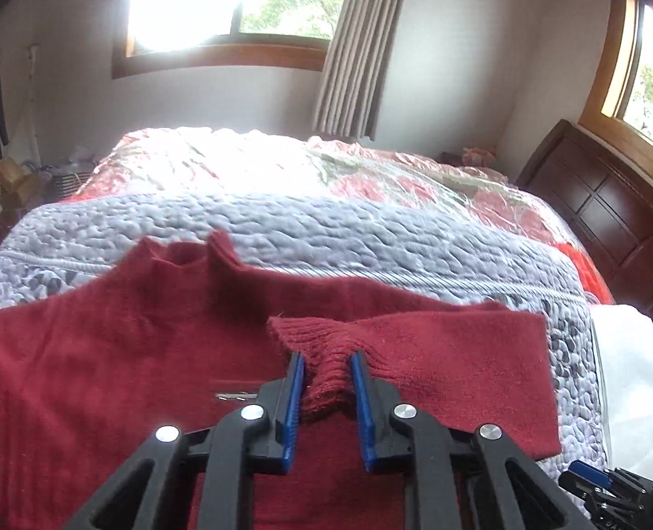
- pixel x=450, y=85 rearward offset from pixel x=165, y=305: 43 in
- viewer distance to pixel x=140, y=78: 48 in
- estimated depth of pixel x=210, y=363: 8 in
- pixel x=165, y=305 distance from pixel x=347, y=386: 8 in
